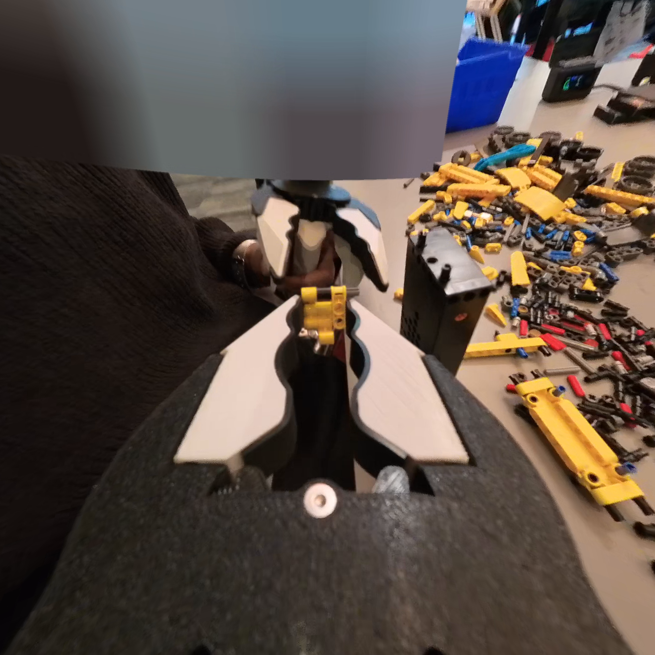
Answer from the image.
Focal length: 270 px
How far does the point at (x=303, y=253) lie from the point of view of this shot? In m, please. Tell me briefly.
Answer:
The depth of the point at (x=303, y=253) is 0.256 metres.
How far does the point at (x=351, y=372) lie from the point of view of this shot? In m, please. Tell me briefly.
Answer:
The depth of the point at (x=351, y=372) is 0.235 metres.
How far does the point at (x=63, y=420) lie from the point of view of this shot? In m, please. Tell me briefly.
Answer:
The depth of the point at (x=63, y=420) is 0.147 metres.
